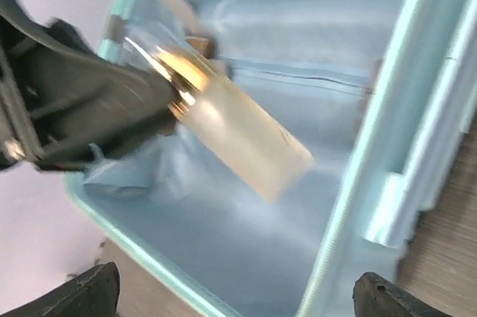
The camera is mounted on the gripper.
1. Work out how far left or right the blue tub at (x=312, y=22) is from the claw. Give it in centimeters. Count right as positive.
7.0
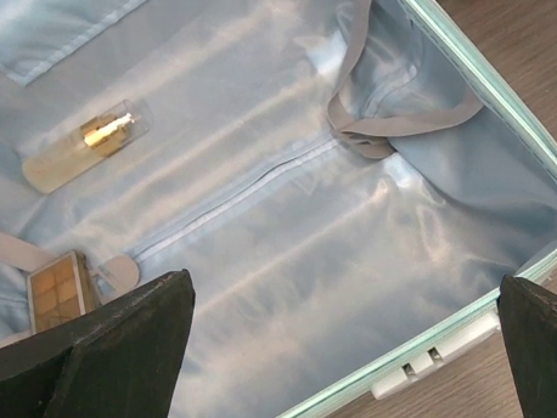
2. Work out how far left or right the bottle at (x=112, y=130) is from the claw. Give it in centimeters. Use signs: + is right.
-22.7
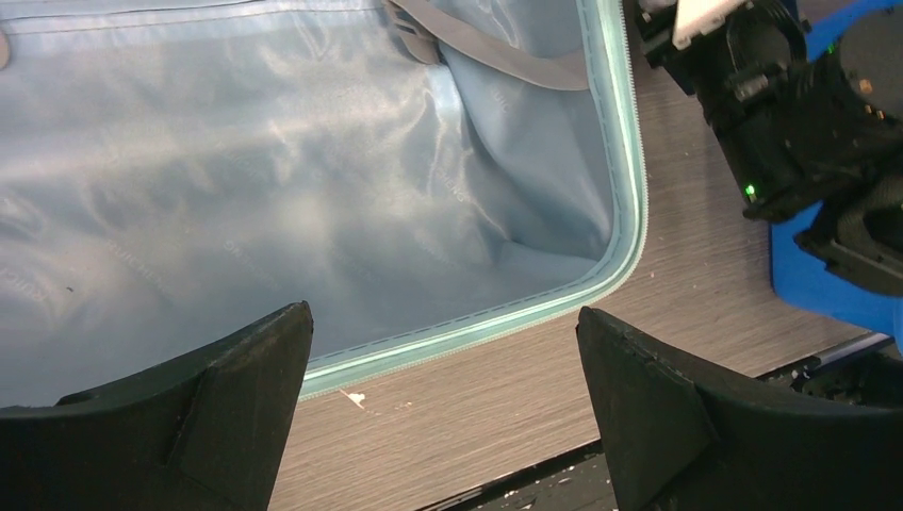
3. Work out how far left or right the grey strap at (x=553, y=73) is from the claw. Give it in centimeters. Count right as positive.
6.3
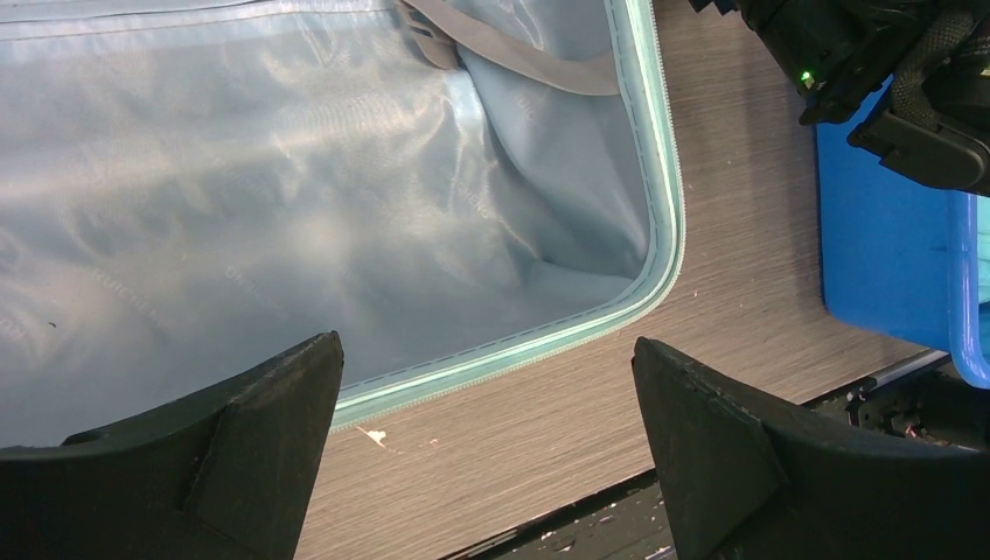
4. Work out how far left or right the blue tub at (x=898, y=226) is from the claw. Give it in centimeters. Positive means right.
30.4
